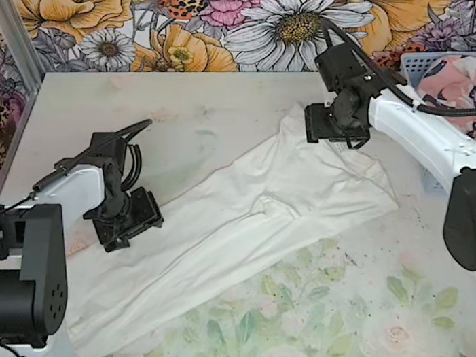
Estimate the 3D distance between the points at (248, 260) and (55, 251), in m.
0.48
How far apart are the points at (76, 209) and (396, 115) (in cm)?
42.3
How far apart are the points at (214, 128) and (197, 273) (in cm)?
33.7
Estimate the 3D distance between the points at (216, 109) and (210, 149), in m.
0.12
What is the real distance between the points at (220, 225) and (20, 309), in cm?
50.5
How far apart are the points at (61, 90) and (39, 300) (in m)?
0.84
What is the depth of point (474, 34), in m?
1.20
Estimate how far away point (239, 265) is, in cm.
92.2
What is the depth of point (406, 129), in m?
0.68
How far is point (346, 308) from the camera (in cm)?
88.5
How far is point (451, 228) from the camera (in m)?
0.62
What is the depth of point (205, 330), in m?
0.86
